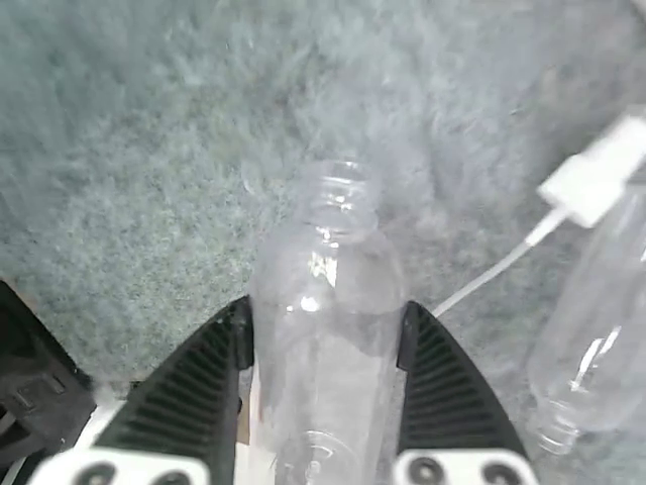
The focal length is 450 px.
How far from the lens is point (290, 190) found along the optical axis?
0.176 meters

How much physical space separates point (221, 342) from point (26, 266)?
121 millimetres

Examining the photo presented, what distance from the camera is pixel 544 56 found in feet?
0.540

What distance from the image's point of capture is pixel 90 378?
20.0 centimetres

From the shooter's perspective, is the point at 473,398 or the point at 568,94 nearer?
the point at 473,398

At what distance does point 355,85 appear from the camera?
0.164m

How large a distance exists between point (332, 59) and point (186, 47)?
0.050 metres

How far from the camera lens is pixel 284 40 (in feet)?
0.517

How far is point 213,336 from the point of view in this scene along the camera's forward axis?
0.372 ft

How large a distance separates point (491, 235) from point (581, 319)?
64 millimetres

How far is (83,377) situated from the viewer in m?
0.200

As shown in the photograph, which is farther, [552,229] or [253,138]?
[552,229]

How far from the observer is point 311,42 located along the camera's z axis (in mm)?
158

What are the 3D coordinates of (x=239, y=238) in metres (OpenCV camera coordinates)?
(-0.038, -0.002, 0.182)

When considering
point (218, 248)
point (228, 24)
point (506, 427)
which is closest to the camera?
point (506, 427)

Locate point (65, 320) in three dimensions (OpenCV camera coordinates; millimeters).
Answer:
(-113, 33, 193)

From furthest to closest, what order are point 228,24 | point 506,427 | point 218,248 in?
1. point 218,248
2. point 228,24
3. point 506,427

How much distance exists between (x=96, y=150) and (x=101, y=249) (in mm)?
40

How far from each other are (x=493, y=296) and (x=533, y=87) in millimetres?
86

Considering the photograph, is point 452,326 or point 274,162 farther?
point 452,326

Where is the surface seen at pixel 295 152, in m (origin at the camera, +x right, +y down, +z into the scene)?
(-0.014, -0.034, 0.171)

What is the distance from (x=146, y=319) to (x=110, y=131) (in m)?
0.078

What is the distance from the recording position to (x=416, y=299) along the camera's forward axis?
0.642 feet
